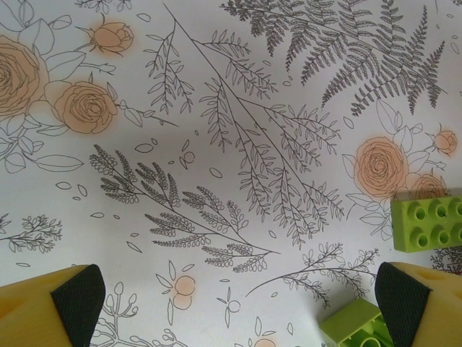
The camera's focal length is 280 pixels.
Question: The lime green lego at column 358, row 325 right of the gripper? Return a boolean.
Answer: True

Question: Quick one: in the hand's frame, is the lime green lego at column 358, row 325 up or down from the tool line, and how far?
Answer: Down 6.4 cm

Question: The lime green lego at column 358, row 325 — depth?
Answer: Approx. 14.6 cm

